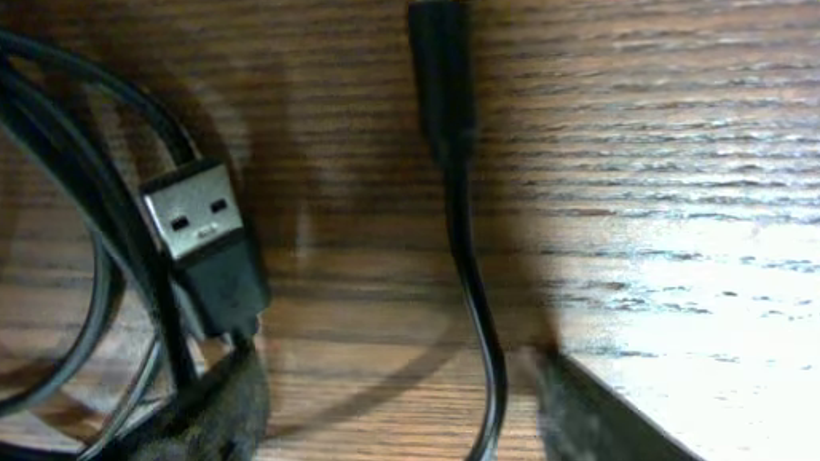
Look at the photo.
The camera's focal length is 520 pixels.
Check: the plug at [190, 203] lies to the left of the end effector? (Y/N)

Y

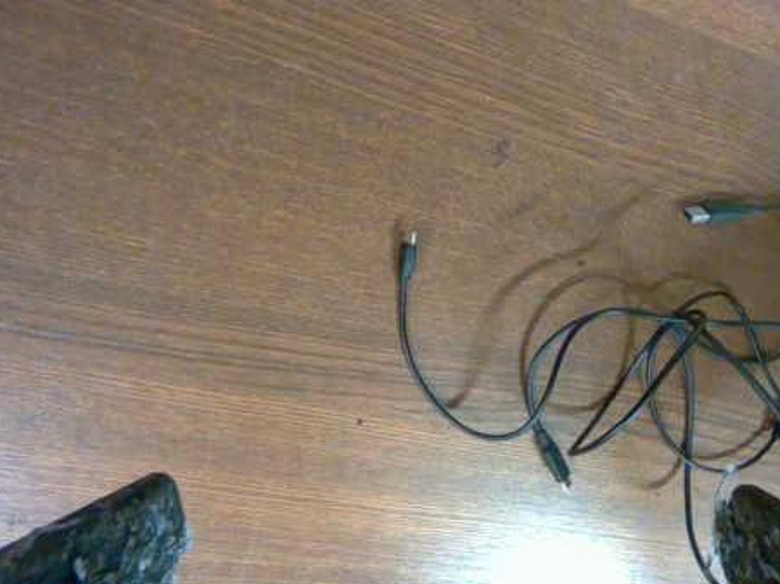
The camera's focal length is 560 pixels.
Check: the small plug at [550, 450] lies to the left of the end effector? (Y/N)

N

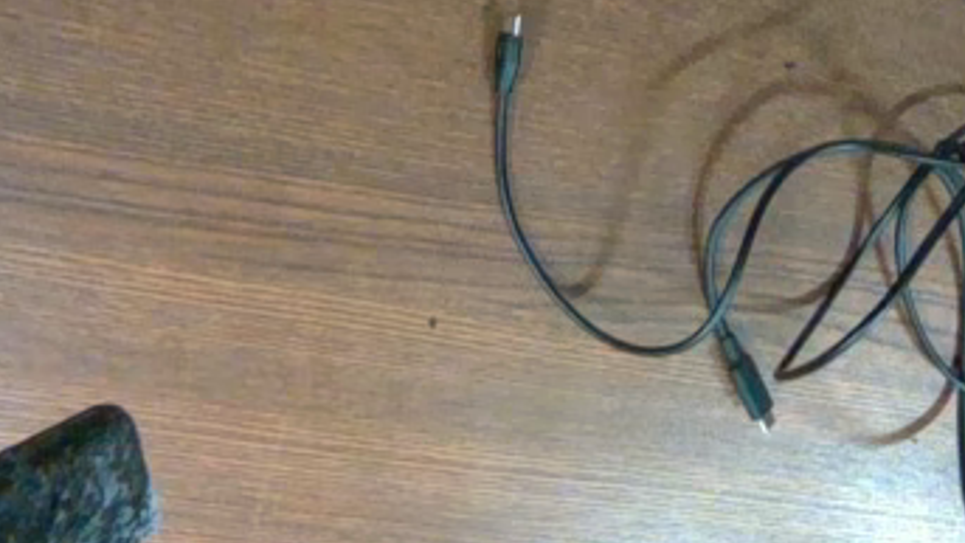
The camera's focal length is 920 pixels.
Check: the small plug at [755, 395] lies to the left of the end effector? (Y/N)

N

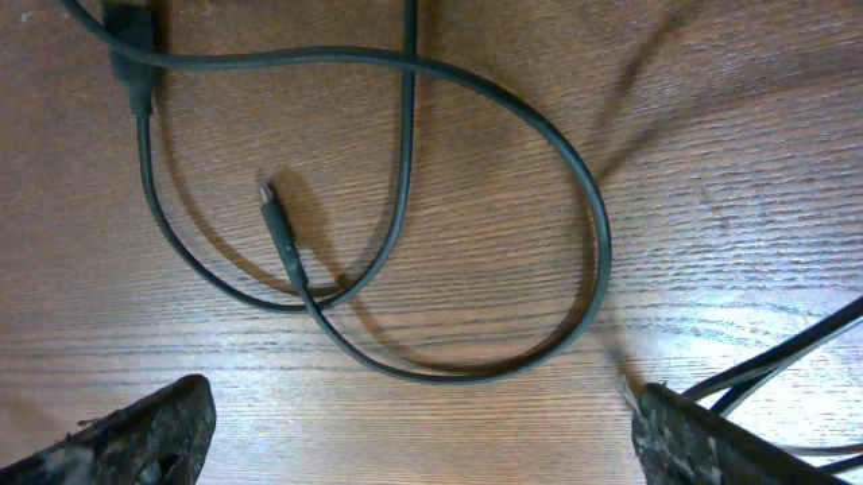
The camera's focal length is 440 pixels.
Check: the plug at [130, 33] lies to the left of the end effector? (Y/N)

Y

